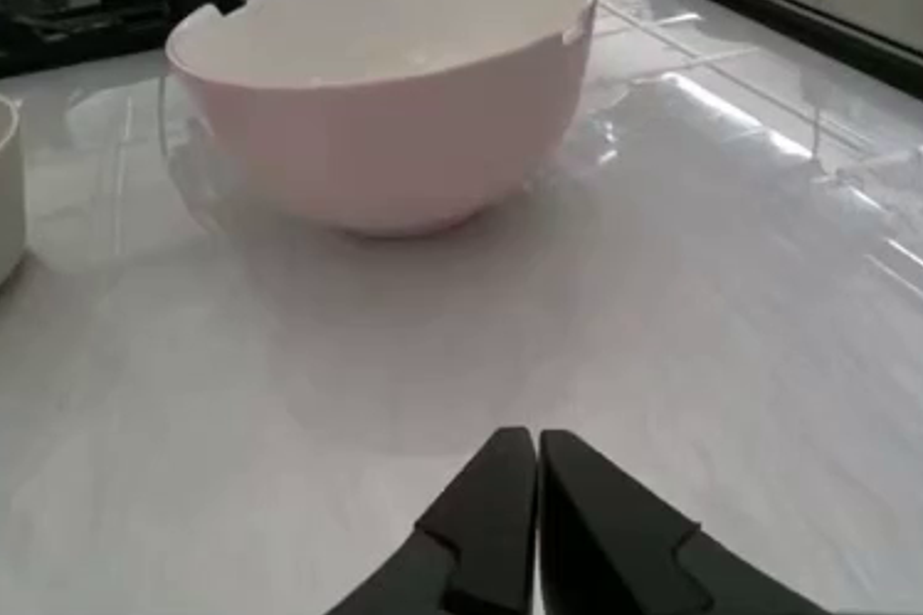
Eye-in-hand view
In the gripper's frame, the pink bowl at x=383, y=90 sits relative to its pointing line, up or down, at 3 cm up.
In the photo, the pink bowl is found to the left of the gripper.
Ignoring sideways offset, the pink bowl is ahead of the fingertips along the gripper's axis by 20 cm.
